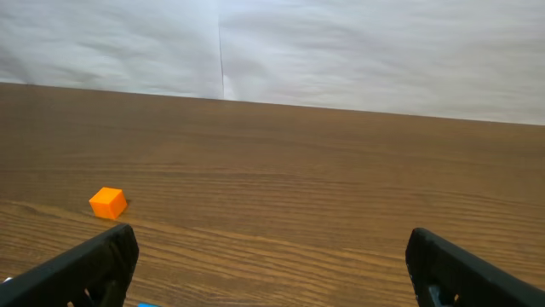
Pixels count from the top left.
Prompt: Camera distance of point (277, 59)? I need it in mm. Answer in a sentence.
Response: From where the picture was taken, point (277, 59) is about 593 millimeters away.

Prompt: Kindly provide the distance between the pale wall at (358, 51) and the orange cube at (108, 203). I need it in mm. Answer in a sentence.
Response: distance from the pale wall at (358, 51) to the orange cube at (108, 203) is roughly 507 millimeters

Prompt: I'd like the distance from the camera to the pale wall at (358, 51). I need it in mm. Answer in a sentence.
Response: From the lens, the pale wall at (358, 51) is about 557 millimeters away.

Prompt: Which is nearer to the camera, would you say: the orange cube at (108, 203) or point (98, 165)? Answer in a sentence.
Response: Between point (98, 165) and the orange cube at (108, 203), the nearer to the camera turns out to be the orange cube at (108, 203).

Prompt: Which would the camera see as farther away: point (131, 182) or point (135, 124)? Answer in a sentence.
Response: In terms of distance to the camera, between point (131, 182) and point (135, 124) the larger belongs to point (135, 124).

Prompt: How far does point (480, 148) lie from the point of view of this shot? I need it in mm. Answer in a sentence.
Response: Point (480, 148) has a depth from the camera of 494 millimeters.

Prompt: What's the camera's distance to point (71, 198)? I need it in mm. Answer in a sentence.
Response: The camera sees point (71, 198) at a depth of 372 millimeters.

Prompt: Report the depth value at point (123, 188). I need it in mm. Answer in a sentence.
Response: Point (123, 188) is at a depth of 391 millimeters.

